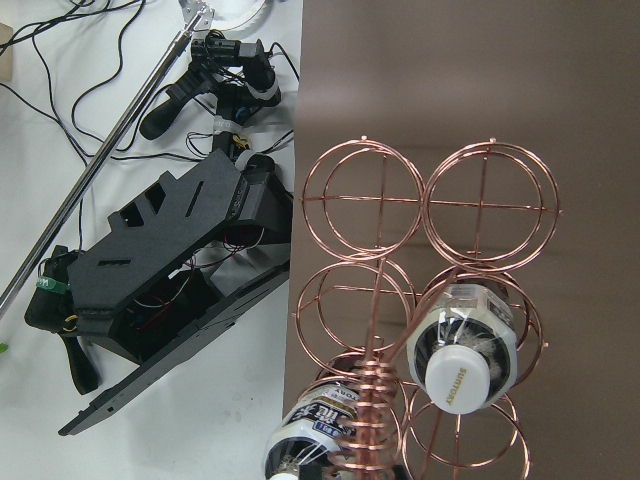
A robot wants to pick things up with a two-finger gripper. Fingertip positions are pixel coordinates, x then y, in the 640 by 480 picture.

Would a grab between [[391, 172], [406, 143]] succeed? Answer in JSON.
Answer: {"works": true}

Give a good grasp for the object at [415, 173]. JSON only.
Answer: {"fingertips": [[364, 162], [366, 130]]}

